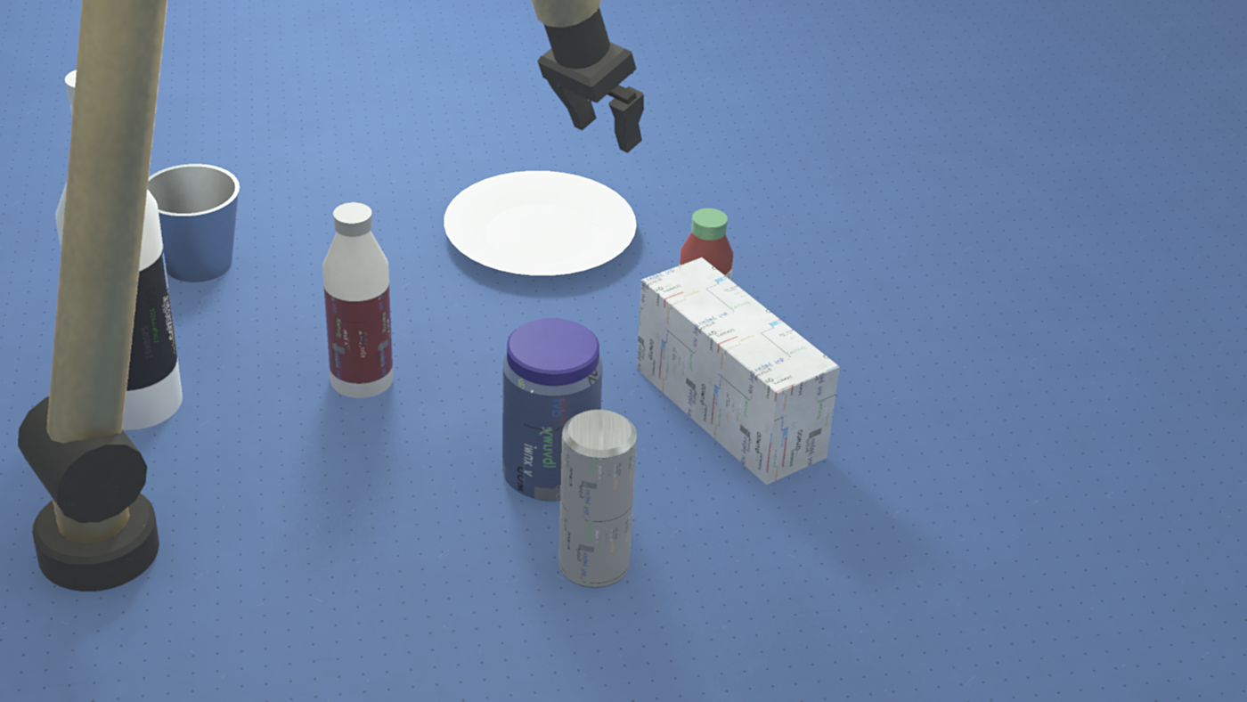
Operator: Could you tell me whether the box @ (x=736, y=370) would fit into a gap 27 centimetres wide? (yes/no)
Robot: Yes.
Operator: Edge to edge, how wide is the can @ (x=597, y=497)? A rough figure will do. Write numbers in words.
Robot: Five centimetres.
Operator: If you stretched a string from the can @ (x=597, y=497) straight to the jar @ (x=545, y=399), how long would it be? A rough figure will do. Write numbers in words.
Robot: Ten centimetres.
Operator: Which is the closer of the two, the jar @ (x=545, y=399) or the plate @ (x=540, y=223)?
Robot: The jar.
